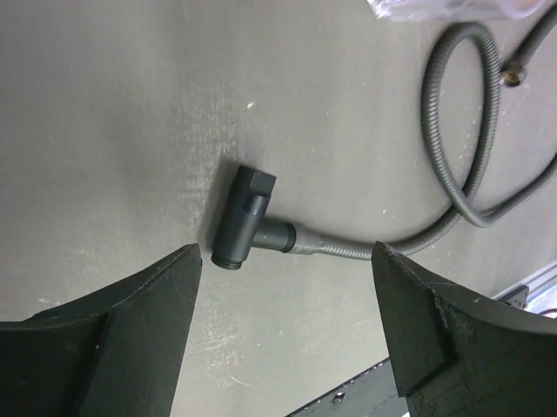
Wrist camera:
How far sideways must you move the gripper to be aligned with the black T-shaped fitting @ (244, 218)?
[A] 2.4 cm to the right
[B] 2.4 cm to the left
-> B
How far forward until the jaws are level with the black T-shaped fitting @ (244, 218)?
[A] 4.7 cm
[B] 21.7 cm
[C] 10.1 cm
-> A
